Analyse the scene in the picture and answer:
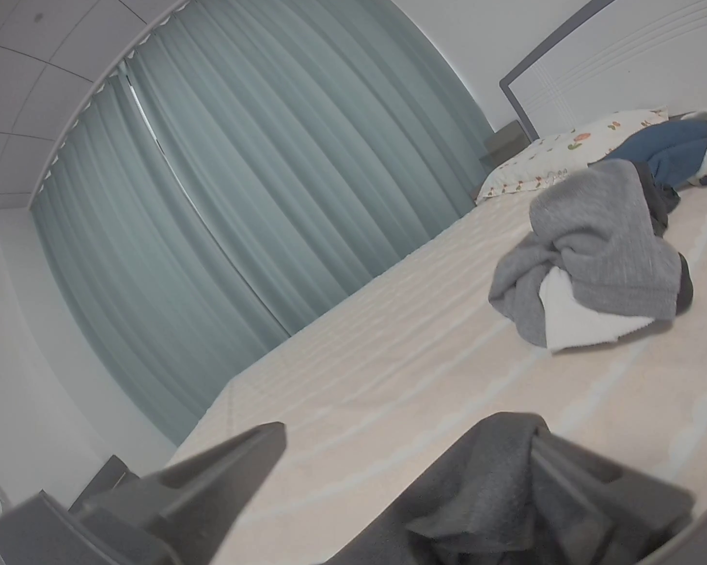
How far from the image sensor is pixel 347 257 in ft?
4.54

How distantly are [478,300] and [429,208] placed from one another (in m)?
1.09

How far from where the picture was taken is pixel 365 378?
38.0 cm

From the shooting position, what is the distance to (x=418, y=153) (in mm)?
1289

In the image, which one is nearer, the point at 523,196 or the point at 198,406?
the point at 523,196

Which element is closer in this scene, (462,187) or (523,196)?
(523,196)

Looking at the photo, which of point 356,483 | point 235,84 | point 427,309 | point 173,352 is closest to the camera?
point 356,483

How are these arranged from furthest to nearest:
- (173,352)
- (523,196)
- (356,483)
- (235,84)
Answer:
(173,352)
(235,84)
(523,196)
(356,483)

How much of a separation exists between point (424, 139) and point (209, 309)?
1613 millimetres

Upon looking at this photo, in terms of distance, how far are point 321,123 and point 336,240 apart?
0.66 m

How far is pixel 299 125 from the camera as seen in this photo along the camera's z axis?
4.110ft

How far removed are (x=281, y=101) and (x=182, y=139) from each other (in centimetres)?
64.5

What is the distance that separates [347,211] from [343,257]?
24.7 cm

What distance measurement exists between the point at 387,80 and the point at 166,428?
3031 mm

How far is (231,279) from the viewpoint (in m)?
1.42

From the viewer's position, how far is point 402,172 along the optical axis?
1.29 metres

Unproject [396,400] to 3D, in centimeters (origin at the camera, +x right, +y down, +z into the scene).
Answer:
(5.0, 14.4, 28.5)

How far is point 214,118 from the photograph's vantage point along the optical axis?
124.4cm

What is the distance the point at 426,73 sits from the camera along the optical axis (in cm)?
119.4

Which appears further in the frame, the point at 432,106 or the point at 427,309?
the point at 432,106

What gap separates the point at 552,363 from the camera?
0.17m

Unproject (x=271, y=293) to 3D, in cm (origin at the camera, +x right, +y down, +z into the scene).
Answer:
(-47.4, 6.1, 142.9)

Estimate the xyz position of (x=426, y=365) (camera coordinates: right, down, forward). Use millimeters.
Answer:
(93, 108, 304)
